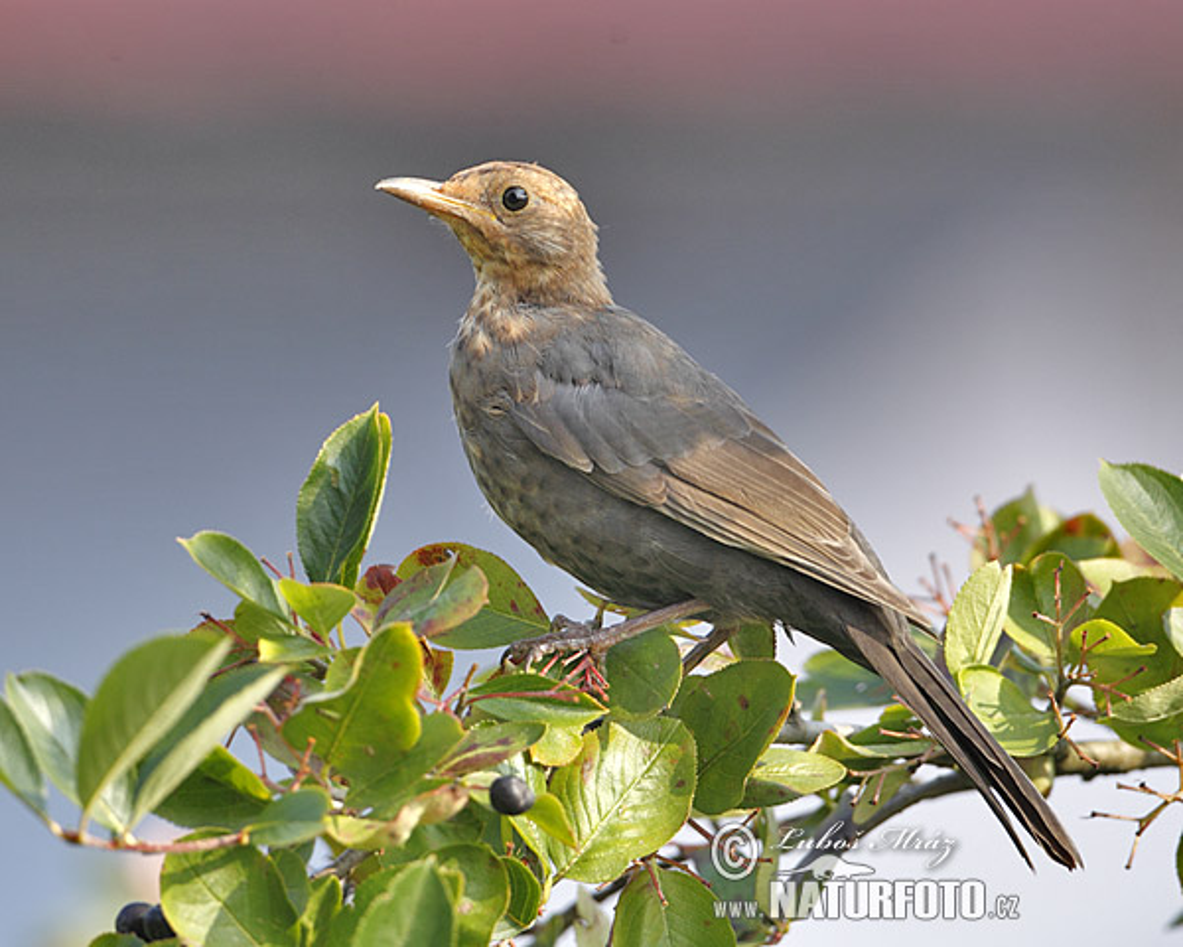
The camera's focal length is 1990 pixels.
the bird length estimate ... 23.8 centimeters
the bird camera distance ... 48.5 centimeters
